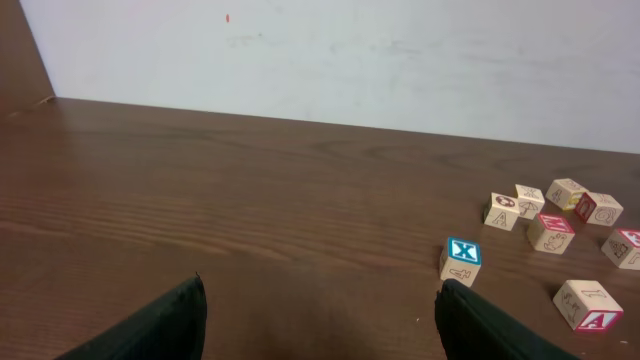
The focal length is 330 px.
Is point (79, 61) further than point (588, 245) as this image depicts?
Yes

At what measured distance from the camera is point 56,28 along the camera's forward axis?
571mm

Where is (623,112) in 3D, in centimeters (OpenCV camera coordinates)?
(51.7, -11.7, 55.1)

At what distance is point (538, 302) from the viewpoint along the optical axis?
0.981 feet

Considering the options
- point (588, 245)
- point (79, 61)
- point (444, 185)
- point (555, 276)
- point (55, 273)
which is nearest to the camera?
point (55, 273)

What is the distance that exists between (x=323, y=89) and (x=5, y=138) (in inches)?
19.73

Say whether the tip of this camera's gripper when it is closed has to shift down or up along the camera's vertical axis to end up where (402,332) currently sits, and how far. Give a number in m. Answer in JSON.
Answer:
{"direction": "down", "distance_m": 0.090}

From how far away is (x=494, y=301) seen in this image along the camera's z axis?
0.297 meters

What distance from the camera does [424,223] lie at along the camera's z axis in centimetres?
38.4

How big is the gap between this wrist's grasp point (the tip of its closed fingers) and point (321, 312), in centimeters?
19.6

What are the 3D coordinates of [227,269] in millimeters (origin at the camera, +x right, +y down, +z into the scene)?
(-89, 84, 306)

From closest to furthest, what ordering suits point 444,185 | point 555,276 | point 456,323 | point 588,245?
1. point 456,323
2. point 555,276
3. point 588,245
4. point 444,185

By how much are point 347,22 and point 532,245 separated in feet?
1.350

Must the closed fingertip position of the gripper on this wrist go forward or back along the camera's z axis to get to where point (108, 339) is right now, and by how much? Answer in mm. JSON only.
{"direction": "back", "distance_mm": 35}

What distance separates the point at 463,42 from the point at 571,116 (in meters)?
0.240

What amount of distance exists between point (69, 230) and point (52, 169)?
0.490 ft

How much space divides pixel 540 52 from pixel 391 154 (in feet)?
0.944

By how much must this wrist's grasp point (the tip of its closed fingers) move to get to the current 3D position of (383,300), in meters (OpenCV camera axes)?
(0.056, 0.073, 0.194)

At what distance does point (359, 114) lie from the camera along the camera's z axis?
1.962ft

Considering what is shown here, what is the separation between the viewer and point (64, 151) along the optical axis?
0.465 meters

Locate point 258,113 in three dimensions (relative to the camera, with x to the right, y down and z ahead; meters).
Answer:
(-0.121, -0.128, 0.619)

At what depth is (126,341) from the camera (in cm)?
6.0

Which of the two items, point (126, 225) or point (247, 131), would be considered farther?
point (247, 131)

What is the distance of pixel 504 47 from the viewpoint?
1.687ft

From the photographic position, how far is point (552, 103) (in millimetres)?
553

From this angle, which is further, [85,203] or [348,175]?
[348,175]

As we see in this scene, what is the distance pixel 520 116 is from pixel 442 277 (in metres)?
0.405
